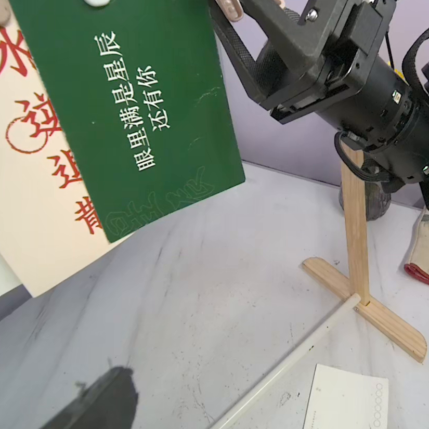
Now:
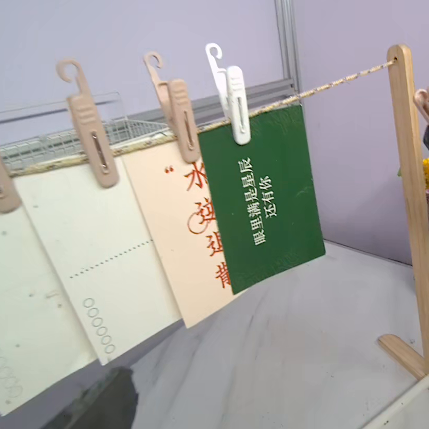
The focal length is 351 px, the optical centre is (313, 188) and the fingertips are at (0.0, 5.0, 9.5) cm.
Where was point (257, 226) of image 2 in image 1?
[139, 143]
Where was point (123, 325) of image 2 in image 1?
out of view
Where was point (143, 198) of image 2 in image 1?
out of view
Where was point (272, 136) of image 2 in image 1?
[151, 0]
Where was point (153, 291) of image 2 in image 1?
out of view
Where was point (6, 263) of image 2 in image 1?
out of view
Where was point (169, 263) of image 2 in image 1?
out of view
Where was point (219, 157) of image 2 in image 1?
[54, 24]
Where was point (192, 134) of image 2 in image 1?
out of view
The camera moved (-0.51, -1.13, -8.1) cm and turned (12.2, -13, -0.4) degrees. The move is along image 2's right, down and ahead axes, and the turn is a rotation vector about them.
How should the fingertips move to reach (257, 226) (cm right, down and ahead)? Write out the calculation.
In image 1: (139, 143)
Lens distortion: small
Corrected for the turn = (139, 143) rotated by (-12.2, 13, 0.4) degrees = (230, 218)
Shift in x = 230 - 257 = -27 px
Pixels from centre = 230 - 313 = -83 px
Depth = (focal length * move right - pixels from centre * move ahead) / shift = (351 * (-0.51) - (-83) * (-8.1)) / (-27) = (-179.01 - 672.3) / (-27) = -851.31 / (-27) = 31.5 cm
Right of the camera = (x - centre x) * depth / focal length = (257 - 313) * 31.5 / 351 = -5.0 cm
Down from the camera = (y - centre y) * depth / focal length = (226 - 188) * 31.5 / 351 = 3.4 cm
From the fingertips = (right, down, depth) - fingertips = (-5.0, 3.4, 31.5) - (0.0, 5.0, 9.5) = (-5.0, -1.6, 22.0) cm
Between the fingers? no
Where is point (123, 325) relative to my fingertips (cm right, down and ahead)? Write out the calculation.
In image 1: out of view, so can't triangulate
Depth ~ 26.1 cm
Right of the camera ~ -14.2 cm
Down from the camera ~ 9.6 cm
From the fingertips = (right, down, depth) - fingertips = (-14.2, 9.6, 26.1) - (0.0, 5.0, 9.5) = (-14.2, 4.6, 16.6) cm
Between the fingers? no
